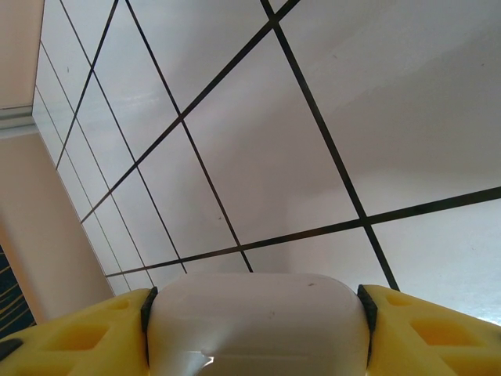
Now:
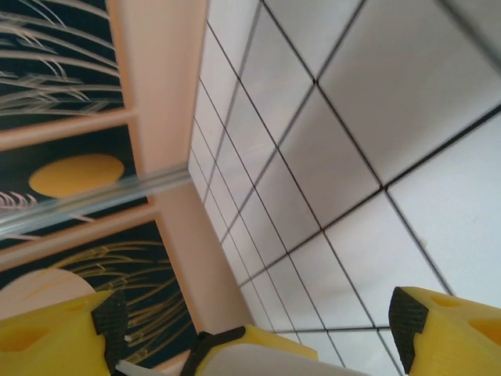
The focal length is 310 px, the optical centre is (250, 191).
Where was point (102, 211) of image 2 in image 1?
out of view
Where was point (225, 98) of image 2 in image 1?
[94, 18]
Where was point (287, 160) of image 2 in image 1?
[195, 138]
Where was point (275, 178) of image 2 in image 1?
[171, 159]
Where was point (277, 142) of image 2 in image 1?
[181, 109]
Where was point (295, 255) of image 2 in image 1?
[190, 264]
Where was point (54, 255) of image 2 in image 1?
out of view
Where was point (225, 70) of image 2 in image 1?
out of view
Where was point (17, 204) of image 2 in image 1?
out of view
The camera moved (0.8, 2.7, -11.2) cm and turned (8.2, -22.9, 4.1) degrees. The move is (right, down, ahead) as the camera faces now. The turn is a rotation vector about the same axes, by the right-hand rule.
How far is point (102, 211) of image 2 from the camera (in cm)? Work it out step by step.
Same point in image 1: out of view, so can't triangulate
Estimated depth: about 74.0 cm
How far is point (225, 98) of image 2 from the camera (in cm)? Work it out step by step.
Same point in image 1: (94, 18)
Lens distortion: small
Corrected for the turn = (94, 18) rotated by (-8.2, 22.9, -4.1) degrees = (226, 93)
Disparity in y = 93 - 98 = -5 px, too small to triangulate
Estimated depth: about 42.0 cm
